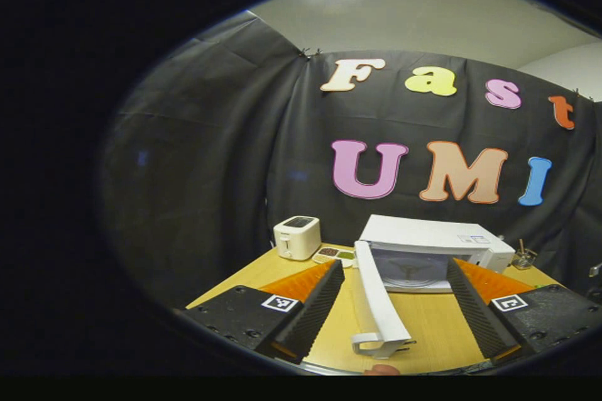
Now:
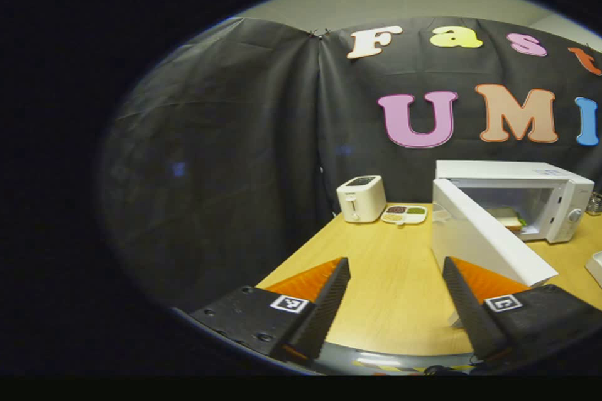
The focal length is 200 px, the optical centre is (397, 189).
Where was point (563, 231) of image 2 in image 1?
hidden
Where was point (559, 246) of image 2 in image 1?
hidden
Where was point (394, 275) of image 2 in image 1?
hidden
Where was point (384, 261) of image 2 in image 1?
hidden
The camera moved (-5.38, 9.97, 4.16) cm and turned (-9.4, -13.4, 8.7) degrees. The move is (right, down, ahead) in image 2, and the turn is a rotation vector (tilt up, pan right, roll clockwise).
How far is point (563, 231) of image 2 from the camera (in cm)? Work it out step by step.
Match in image 1: hidden, so can't triangulate
Estimated depth ~ 38.5 cm
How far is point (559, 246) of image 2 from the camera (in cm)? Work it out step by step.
Match in image 1: hidden, so can't triangulate
Estimated depth ~ 41.9 cm
